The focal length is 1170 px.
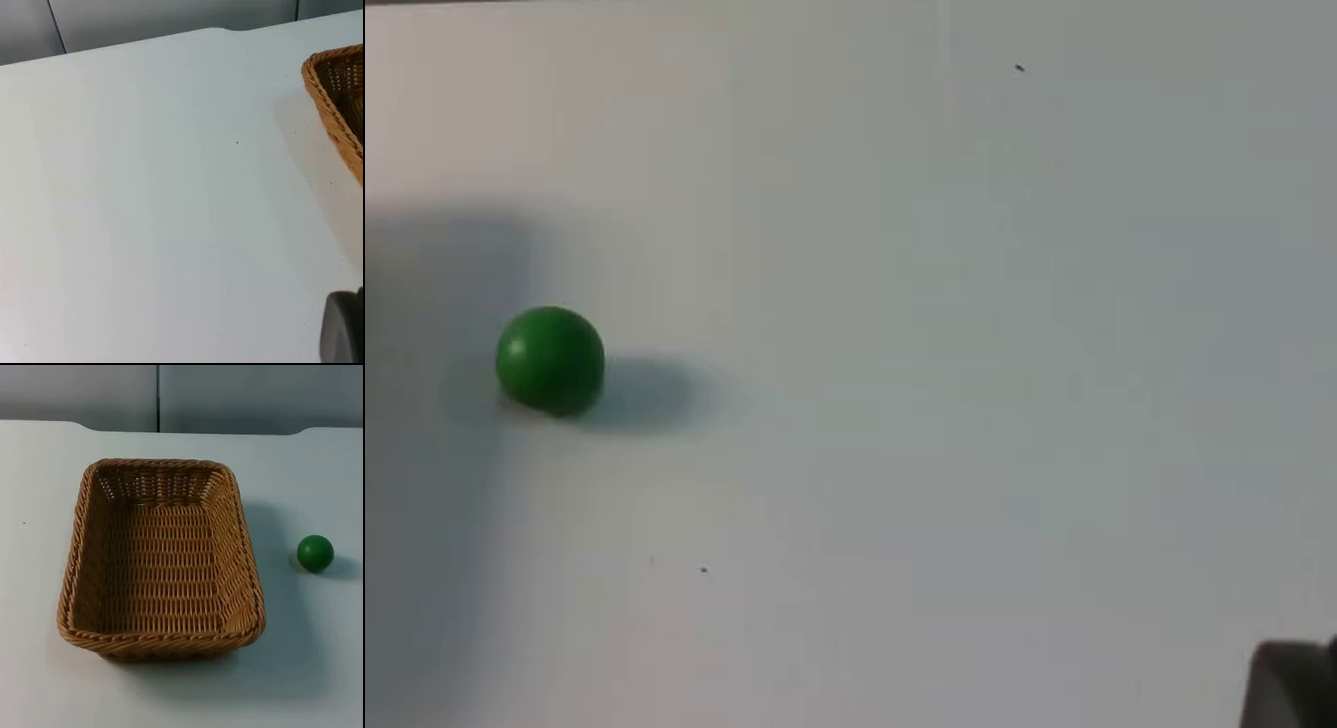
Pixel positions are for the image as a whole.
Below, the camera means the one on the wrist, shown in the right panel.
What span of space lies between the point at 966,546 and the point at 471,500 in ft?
0.638

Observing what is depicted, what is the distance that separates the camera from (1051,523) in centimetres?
45.1

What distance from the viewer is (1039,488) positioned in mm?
463

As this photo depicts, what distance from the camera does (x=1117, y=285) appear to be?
0.545 metres

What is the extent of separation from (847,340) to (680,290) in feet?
0.278

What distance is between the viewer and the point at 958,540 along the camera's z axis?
44.6 centimetres

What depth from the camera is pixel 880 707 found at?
1.310 ft

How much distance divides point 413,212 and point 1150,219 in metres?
0.361

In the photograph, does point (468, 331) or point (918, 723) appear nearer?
point (918, 723)

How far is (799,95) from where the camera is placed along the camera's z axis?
0.655 metres

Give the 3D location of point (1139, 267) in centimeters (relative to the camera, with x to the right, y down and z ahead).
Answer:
(13.6, -4.6, 55.4)

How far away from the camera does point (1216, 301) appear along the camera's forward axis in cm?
53.6

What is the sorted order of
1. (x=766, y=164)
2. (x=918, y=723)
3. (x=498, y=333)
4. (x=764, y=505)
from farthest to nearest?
(x=766, y=164)
(x=498, y=333)
(x=764, y=505)
(x=918, y=723)

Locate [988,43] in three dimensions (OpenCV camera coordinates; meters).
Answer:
(0.080, -0.186, 0.690)

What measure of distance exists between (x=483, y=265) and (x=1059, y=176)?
0.940 ft

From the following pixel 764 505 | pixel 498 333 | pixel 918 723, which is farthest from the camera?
pixel 498 333

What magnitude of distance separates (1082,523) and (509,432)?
0.773 feet

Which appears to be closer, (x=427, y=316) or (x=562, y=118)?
(x=427, y=316)

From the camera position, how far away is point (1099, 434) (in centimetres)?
48.2

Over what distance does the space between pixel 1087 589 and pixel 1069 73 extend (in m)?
0.344

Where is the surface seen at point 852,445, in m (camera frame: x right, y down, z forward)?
(0.000, 0.034, 0.480)

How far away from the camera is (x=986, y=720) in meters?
0.395

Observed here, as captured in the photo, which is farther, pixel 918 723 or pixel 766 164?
pixel 766 164
